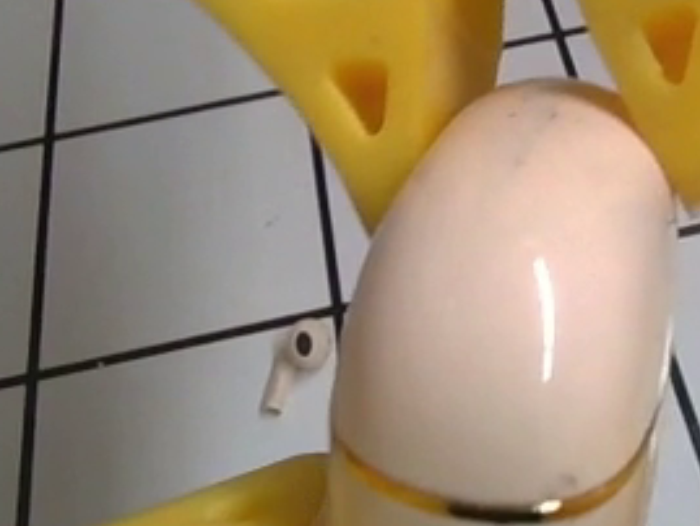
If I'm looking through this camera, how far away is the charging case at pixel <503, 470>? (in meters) 0.065 m
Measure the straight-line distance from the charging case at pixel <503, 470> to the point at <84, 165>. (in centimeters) 35.6 cm
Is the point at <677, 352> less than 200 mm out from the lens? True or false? false
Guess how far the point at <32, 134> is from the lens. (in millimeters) 413 mm
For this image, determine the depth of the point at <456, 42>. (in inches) 3.5 in
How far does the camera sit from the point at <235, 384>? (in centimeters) 34.2 cm
